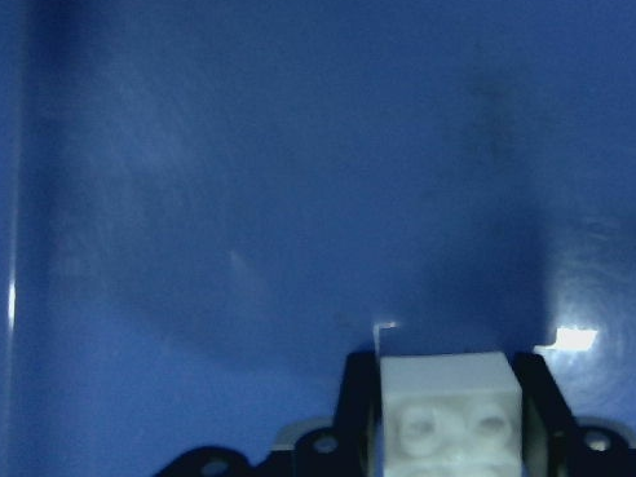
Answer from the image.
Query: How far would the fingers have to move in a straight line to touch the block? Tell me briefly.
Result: About 0.025 meters from the block.
